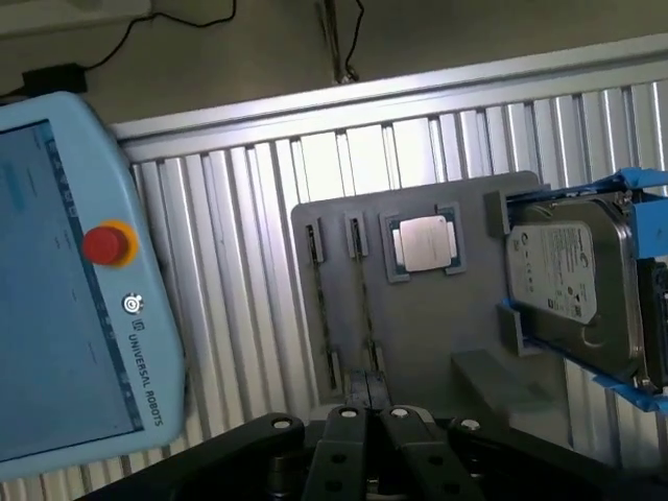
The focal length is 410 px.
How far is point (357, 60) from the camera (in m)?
1.155
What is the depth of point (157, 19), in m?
1.214
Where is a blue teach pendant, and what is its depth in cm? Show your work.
Pixel: (64, 293)
Edge pixels: (92, 112), (92, 461)
Apparent span = 461 − 112 = 349 px
Physical span ≈ 28.8 cm
Depth = focal length × physical span / apparent span = 410 × 28.8 / 349 = 33.8 cm
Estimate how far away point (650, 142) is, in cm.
34.3
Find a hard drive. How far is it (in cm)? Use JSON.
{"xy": [569, 276], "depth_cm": 24.6}
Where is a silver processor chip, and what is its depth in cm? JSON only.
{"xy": [425, 245], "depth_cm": 33.1}
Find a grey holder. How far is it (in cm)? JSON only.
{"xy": [458, 314], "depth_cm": 34.7}
